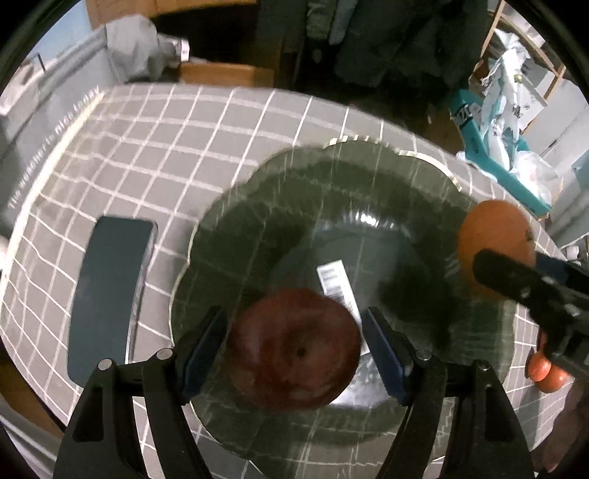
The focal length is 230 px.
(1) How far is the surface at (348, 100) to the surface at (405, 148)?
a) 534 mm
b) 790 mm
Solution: a)
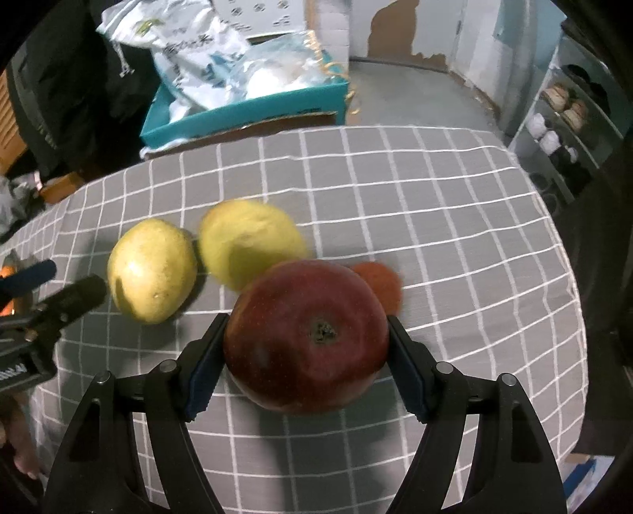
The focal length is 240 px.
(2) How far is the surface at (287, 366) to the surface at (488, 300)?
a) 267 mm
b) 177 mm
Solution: b)
